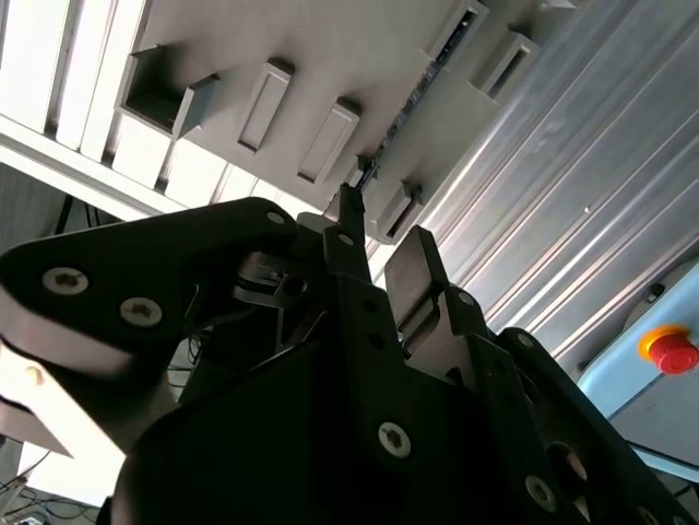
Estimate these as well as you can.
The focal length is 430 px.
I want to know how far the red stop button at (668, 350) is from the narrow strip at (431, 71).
~257 mm
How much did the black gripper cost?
Can't tell from the photo.
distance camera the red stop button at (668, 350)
~306 mm
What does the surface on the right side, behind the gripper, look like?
Silvery grooved metal.
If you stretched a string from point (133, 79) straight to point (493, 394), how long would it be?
~247 mm
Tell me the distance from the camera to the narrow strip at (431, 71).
~246 mm
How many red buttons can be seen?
There is one red button.
